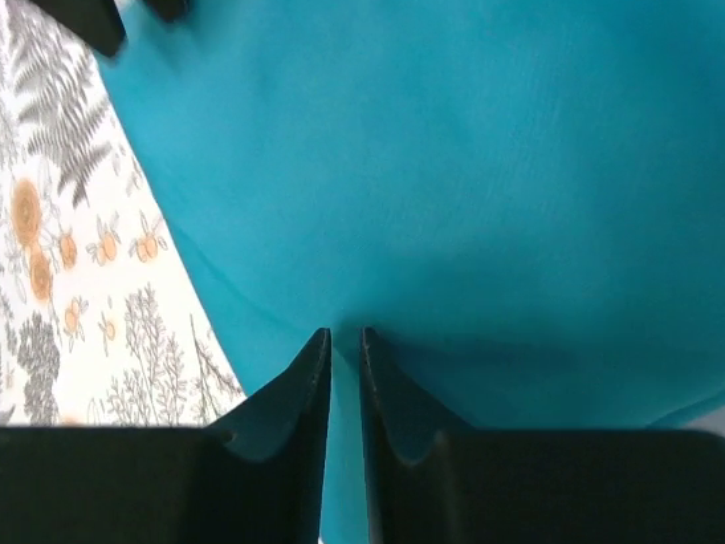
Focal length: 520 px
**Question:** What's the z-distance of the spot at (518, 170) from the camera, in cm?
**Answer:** The depth is 12.4 centimetres.

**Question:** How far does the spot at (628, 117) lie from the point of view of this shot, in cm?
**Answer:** Roughly 11.0 centimetres.

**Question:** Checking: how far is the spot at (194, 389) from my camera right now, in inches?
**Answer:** Its depth is about 8.8 inches.

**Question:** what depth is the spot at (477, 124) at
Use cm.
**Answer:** Looks like 12.9 centimetres.

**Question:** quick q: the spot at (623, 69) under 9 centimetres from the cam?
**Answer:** No.

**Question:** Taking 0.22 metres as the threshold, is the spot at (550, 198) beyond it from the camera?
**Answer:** No.

